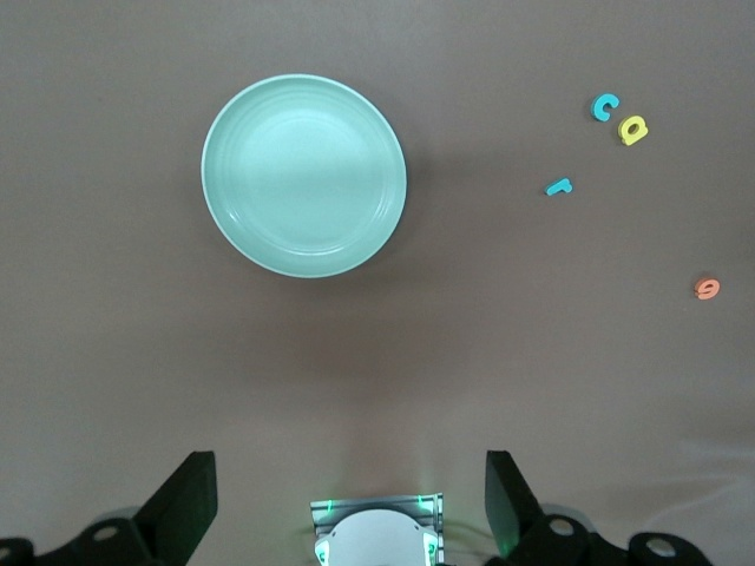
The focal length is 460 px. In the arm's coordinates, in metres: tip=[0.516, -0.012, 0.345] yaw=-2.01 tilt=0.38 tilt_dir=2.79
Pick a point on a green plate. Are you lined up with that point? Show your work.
Green plate: pixel (304, 170)
Spot straight below the gripper: (357, 199)
Error right in the image ≈ -0.052 m
Error up in the image ≈ 0.032 m
Image right, in the arm's axes = (cos(yaw), sin(yaw)) = (cos(-2.01), sin(-2.01)) = (-0.425, -0.905)
Image up, in the arm's axes = (-sin(yaw), cos(yaw)) = (0.905, -0.425)
Move = error right · image right + error up · image up = -0.052 · (-0.425, -0.905) + 0.032 · (0.905, -0.425) = (0.051, 0.033) m
Target = tip + move = (0.516, -0.012) + (0.051, 0.033) = (0.567, 0.021) m
Distance to move = √(0.051² + 0.033²) = 0.061 m
Lined up (within 0.02 m)? 0.061 ≥ 0.02, so no
